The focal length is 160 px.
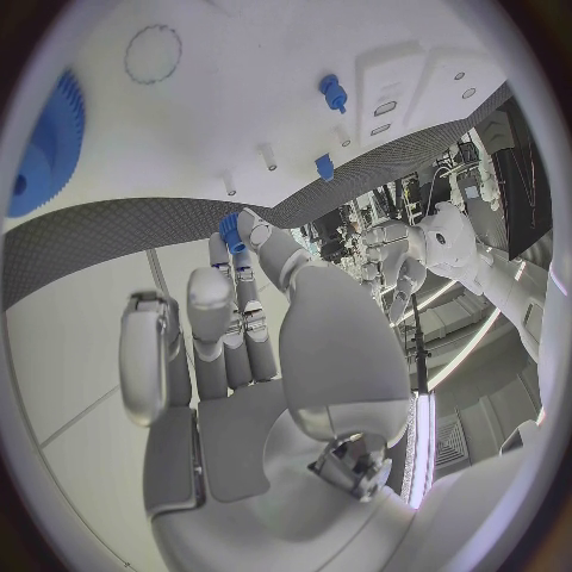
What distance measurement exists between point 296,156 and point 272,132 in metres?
0.06

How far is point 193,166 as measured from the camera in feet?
0.33

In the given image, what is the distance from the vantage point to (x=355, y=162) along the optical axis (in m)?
0.23

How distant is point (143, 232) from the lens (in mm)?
144

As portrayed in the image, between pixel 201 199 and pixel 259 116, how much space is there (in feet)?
0.34

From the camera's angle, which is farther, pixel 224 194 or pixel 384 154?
pixel 384 154

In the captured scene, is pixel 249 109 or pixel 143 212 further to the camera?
pixel 143 212

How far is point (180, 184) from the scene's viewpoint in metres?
0.11

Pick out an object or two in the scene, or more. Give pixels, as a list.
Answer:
- big blue toothed gear (48,147)

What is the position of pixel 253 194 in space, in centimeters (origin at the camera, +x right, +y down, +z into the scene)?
(-3.8, -10.1, 20.7)

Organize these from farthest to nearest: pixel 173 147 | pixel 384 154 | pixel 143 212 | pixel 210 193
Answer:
pixel 384 154, pixel 210 193, pixel 143 212, pixel 173 147

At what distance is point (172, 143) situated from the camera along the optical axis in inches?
2.82

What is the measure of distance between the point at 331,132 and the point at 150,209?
0.629 ft

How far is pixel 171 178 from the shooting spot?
3.87 inches

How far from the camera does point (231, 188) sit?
12.8cm

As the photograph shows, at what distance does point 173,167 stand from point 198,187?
42 mm

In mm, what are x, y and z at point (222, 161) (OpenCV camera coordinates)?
(-49, -84, 115)

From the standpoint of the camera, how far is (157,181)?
0.303 ft
